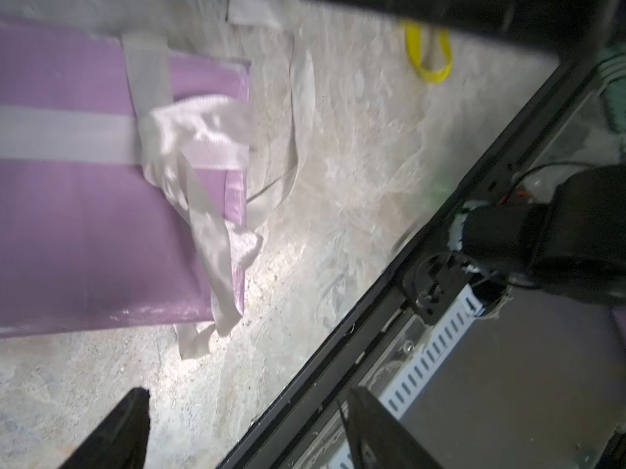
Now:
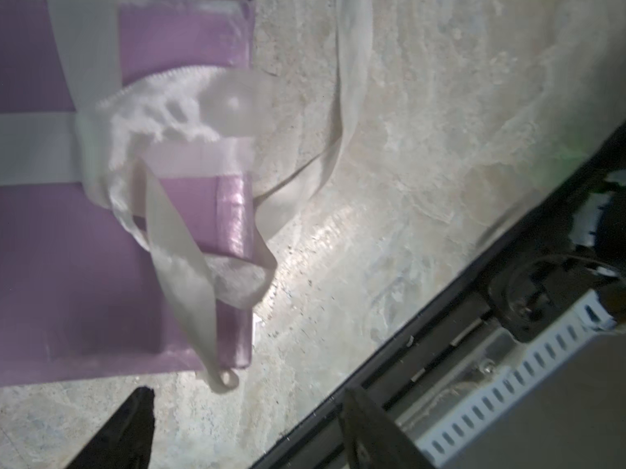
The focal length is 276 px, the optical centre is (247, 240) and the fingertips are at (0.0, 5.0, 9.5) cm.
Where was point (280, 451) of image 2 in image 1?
[252, 439]
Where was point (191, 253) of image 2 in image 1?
[215, 215]
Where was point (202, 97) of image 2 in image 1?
[222, 115]
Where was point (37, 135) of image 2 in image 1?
[105, 131]
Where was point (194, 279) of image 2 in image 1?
[216, 235]
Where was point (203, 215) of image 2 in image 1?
[216, 196]
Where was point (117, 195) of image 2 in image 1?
[169, 170]
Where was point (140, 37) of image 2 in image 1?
[181, 76]
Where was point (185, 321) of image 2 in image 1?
[210, 269]
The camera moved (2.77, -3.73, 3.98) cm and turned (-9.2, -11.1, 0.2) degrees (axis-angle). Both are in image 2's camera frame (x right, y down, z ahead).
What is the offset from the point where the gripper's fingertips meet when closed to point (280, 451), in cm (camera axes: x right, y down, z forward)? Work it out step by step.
Same point in image 1: (252, 439)
Lens distortion: small
With the camera's turn undone = (252, 439) rotated by (9.2, 11.1, -0.2) degrees = (304, 381)
Shift in y = 381 - 451 = -70 px
Pixels from centre = 381 - 240 = 141 px
Depth = (focal length × move down - pixels from centre × move ahead) / shift = (276 × (-3.73) - 141 × 3.98) / (-70) = (-1029.48 - 561.18) / (-70) = -1590.66 / (-70) = 22.7 cm
Right of the camera ≈ 2.8 cm
Down from the camera ≈ 16.3 cm
Offset = (right, down, depth) - fingertips = (2.8, 16.3, 22.7) - (0.0, 5.0, 9.5) = (2.8, 11.3, 13.2) cm
Between the fingers? no
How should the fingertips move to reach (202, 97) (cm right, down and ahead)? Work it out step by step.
Same point in image 1: (222, 115)
Lens distortion: small
With the camera's turn undone = (222, 115) rotated by (9.2, 11.1, -0.2) degrees = (275, 57)
Shift in x = 275 - 202 = 73 px
Pixels from centre = 275 - 247 = 28 px
Depth = (focal length × move right - pixels from centre × move ahead) / shift = (276 × 2.77 - 28 × 3.98) / 73 = (764.52 - 111.44) / 73 = 653.08 / 73 = 8.9 cm
Right of the camera ≈ -1.5 cm
Down from the camera ≈ -4.4 cm
Offset = (right, down, depth) - fingertips = (-1.5, -4.4, 8.9) - (0.0, 5.0, 9.5) = (-1.5, -9.4, -0.6) cm
Between the fingers? no
